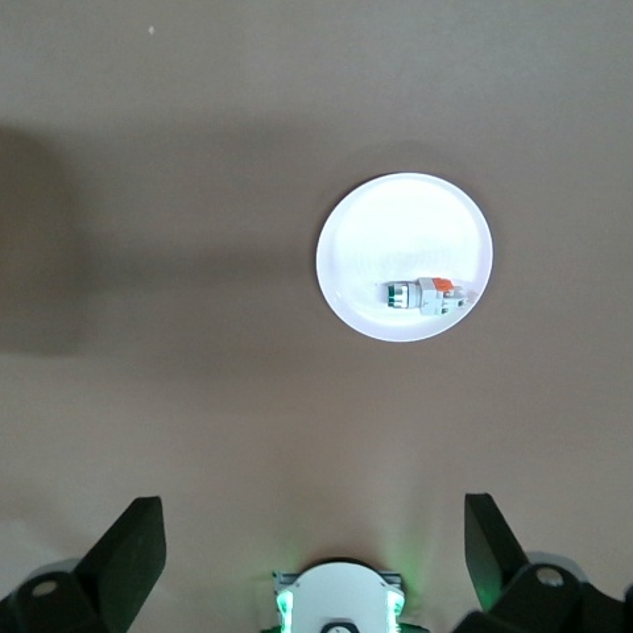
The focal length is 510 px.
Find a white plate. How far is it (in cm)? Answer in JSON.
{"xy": [405, 227], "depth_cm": 53.6}
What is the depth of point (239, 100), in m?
0.487
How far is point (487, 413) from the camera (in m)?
0.639
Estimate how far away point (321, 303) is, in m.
0.574
